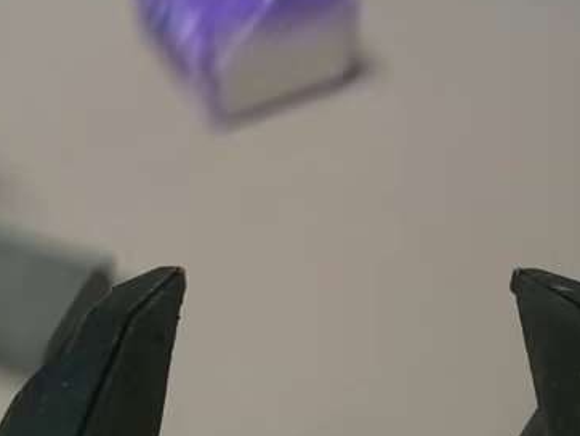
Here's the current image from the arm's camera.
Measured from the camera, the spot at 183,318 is two hundred eighty-three millimetres away.
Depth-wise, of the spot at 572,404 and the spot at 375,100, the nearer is the spot at 572,404.
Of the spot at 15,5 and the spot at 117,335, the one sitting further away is the spot at 15,5.
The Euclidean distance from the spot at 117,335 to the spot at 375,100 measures three hundred twenty-seven millimetres.
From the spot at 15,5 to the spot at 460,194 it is three hundred twenty-five millimetres.
